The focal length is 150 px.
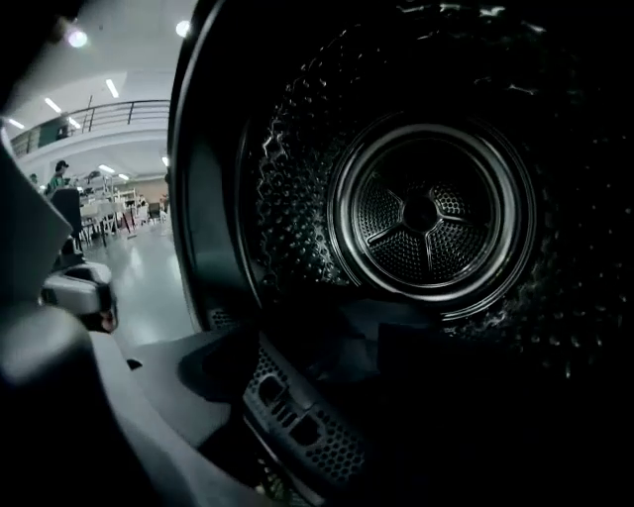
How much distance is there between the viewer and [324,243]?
20.56 inches

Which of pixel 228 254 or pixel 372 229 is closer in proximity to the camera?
pixel 228 254

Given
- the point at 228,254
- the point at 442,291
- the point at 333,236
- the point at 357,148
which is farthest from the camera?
the point at 333,236

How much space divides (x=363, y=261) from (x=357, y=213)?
0.537ft

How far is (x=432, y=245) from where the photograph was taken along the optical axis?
0.343m

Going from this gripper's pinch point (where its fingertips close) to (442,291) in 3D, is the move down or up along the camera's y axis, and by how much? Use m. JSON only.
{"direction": "down", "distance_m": 0.062}

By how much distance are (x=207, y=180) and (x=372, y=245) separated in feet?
1.506

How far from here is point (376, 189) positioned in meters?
0.422

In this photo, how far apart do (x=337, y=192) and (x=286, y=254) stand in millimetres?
268

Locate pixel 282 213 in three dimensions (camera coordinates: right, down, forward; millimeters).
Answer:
(-90, -100, 394)

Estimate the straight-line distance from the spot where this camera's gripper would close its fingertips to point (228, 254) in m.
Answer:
0.172

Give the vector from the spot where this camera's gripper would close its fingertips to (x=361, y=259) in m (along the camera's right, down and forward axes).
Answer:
(0.159, -0.020, 0.385)

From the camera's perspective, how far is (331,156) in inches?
16.44

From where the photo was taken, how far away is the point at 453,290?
1.024 feet

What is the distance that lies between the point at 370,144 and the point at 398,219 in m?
0.240

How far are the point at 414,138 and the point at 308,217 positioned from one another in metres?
0.387

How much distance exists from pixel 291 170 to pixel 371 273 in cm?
39.7

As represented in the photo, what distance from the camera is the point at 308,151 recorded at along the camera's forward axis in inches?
14.36

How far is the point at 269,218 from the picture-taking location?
36.6 cm

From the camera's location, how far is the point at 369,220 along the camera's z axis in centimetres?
46.2

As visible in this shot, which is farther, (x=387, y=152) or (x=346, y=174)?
(x=346, y=174)

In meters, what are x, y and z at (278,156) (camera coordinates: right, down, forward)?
(-0.088, -0.223, 0.318)

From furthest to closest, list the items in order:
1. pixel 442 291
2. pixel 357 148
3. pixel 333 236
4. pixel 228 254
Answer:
pixel 333 236 > pixel 357 148 > pixel 442 291 > pixel 228 254

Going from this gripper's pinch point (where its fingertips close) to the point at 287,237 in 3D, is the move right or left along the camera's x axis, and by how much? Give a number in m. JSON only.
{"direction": "left", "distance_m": 0.072}

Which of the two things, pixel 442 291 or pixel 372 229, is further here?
pixel 372 229

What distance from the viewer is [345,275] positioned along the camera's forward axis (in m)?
0.514

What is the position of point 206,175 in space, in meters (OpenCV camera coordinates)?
(-0.144, -0.098, 0.160)
